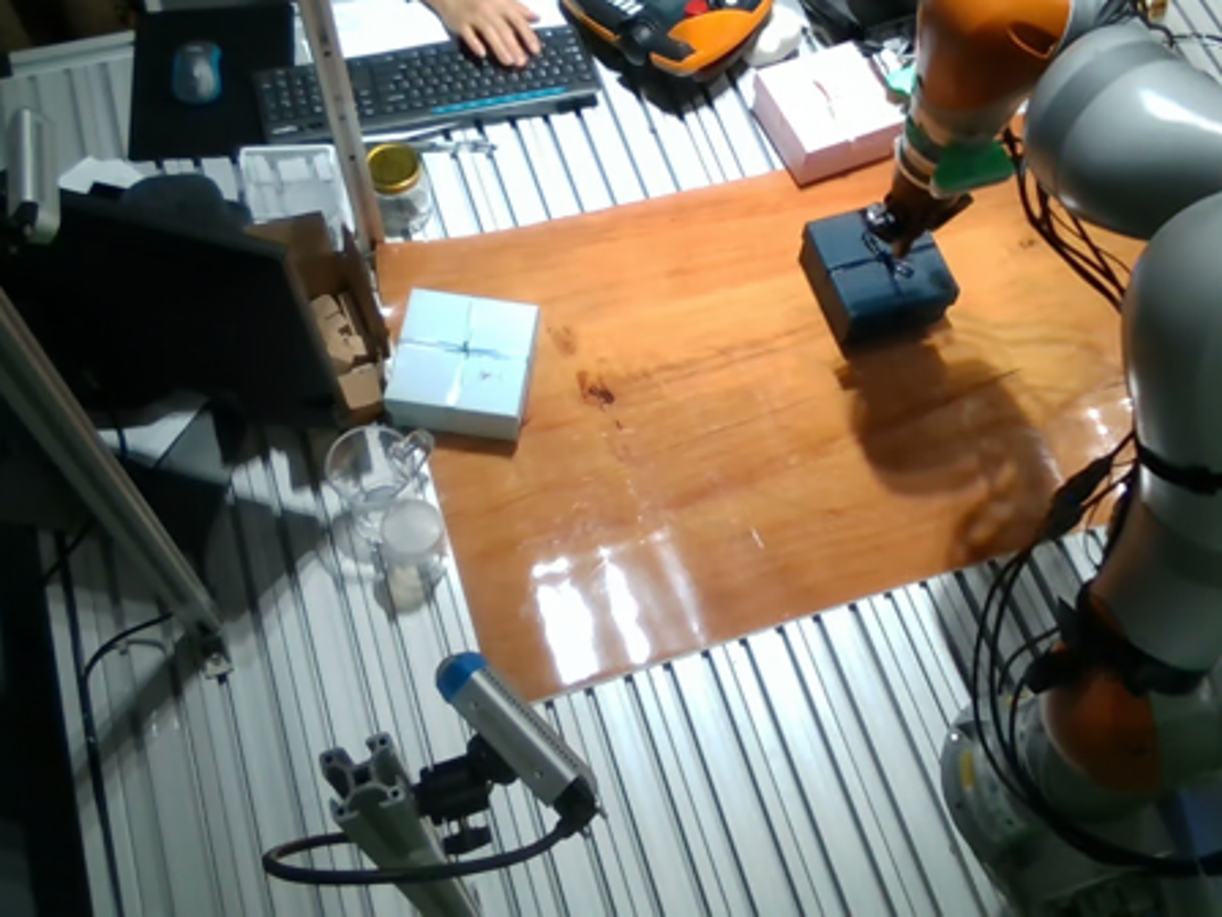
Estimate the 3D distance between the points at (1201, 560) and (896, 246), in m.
0.614
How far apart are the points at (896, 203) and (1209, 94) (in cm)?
45.9
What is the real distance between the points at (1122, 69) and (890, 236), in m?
0.477
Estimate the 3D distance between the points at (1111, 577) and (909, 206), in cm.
51.1
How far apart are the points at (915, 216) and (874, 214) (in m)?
0.044
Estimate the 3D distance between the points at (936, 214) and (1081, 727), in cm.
59.6
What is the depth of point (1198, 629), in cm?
90.1
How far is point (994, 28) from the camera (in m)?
1.011
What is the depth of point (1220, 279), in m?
0.748
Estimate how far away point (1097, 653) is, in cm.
95.1
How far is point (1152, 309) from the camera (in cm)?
77.9
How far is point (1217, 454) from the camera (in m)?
0.810
